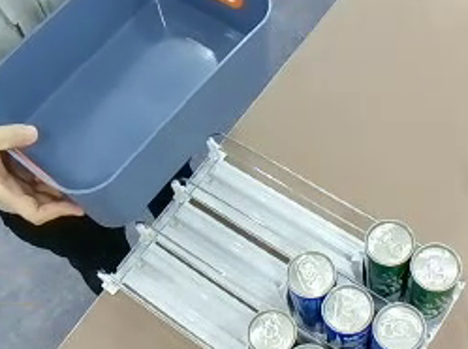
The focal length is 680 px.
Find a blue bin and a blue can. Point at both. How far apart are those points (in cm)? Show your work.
Blue bin: pixel (147, 64), depth ≈ 76.1 cm
Blue can: pixel (348, 308), depth ≈ 65.1 cm
Difference in the image plane ≈ 33.6 cm
Depth difference = 76.1 - 65.1 = 11.0 cm
Total distance = sqrt(difference in the image plane^2 + depth difference^2) = sqrt(33.6^2 + 11.0^2) = 35.4 cm
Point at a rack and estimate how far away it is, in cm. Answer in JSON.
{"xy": [205, 267], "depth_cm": 84.3}
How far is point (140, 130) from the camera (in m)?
0.719
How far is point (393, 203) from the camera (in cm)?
85.2
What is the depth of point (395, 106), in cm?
91.7
